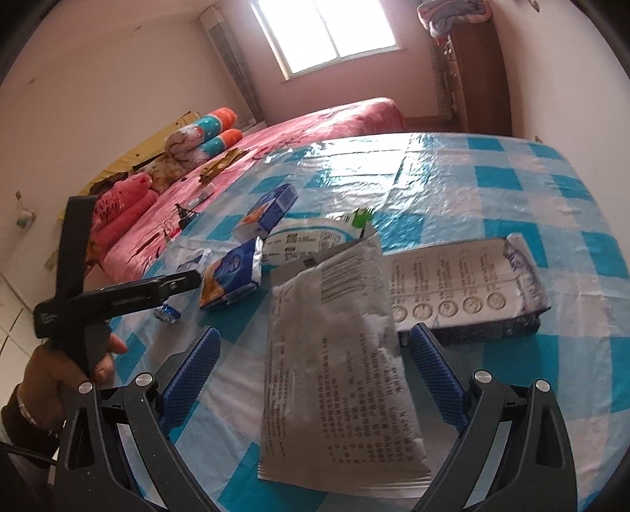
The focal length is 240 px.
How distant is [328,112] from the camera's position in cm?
146.6

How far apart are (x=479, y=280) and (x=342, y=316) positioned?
81 millimetres

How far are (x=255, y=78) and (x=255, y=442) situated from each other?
3.435m

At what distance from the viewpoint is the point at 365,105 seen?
123.0cm

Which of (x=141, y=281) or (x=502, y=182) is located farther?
(x=502, y=182)

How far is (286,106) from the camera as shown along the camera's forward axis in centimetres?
257.1

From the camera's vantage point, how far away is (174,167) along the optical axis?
1773mm

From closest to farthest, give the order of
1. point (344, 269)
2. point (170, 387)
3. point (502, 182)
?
1. point (170, 387)
2. point (344, 269)
3. point (502, 182)

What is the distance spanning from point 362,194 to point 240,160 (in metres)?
1.074

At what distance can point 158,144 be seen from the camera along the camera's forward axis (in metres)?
1.859

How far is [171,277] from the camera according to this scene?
0.608 feet

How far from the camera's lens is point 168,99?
1.889 meters

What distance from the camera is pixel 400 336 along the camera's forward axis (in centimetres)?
12.2

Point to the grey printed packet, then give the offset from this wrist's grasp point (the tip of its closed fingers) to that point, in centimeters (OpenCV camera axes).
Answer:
(335, 355), offset (0.7, 0.5, -2.8)

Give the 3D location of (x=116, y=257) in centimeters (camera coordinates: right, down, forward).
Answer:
(-109.1, -1.9, 98.5)

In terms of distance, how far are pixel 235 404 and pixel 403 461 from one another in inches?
4.57

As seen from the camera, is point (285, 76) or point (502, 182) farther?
point (285, 76)

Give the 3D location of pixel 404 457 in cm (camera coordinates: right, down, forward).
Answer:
(3.4, 7.5, 6.5)
